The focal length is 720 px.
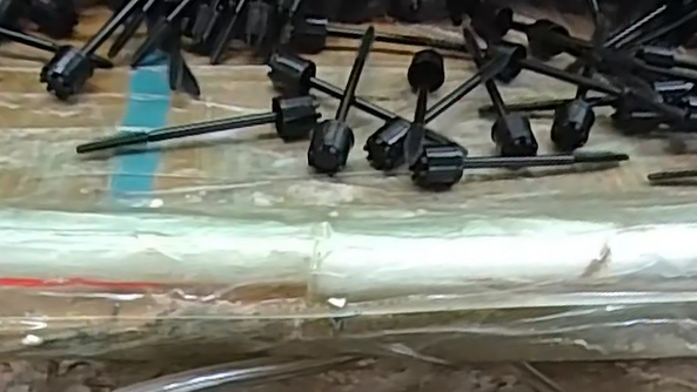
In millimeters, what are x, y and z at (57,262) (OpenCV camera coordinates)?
(-82, 19, 203)

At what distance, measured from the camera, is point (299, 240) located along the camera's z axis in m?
0.211

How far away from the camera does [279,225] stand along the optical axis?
8.40 inches

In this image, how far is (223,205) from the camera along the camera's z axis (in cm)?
23.8

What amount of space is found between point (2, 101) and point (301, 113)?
0.115m

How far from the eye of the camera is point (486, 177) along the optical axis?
10.67 inches

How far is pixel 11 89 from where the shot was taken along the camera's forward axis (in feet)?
0.934

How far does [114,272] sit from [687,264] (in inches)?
6.86

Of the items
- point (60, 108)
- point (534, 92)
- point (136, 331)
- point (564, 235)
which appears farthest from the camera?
point (534, 92)

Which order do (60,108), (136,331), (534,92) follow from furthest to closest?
(534,92)
(60,108)
(136,331)

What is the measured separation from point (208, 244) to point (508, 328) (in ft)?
0.307

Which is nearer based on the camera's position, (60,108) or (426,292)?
(426,292)

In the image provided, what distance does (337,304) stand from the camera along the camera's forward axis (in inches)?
8.24

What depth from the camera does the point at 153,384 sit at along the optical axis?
0.699 ft

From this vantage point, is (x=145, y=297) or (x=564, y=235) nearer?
(x=145, y=297)

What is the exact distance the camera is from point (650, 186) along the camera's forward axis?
10.80 inches

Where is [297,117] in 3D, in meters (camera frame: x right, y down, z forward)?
(-0.019, -0.030, 0.276)

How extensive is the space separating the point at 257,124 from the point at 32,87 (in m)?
0.091

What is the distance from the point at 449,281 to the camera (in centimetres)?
21.6

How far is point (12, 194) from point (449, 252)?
145mm

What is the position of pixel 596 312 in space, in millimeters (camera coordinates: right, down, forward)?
(76, 36, 222)

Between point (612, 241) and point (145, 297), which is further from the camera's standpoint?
point (612, 241)

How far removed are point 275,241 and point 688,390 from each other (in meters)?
0.210
